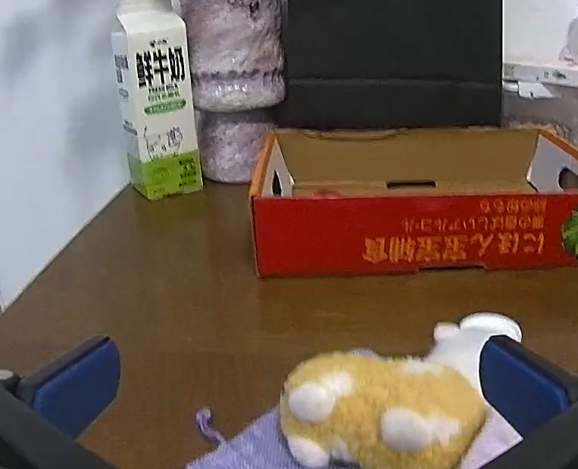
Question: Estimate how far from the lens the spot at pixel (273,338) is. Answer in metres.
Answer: 0.389 metres

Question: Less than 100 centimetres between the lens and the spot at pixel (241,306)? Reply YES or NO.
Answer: YES

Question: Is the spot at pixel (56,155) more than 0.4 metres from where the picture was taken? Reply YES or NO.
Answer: YES

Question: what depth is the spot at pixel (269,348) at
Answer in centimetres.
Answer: 37.7 centimetres

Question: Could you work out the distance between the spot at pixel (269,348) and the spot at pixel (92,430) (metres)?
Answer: 0.132 metres

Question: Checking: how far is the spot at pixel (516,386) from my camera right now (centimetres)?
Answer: 11.6 centimetres

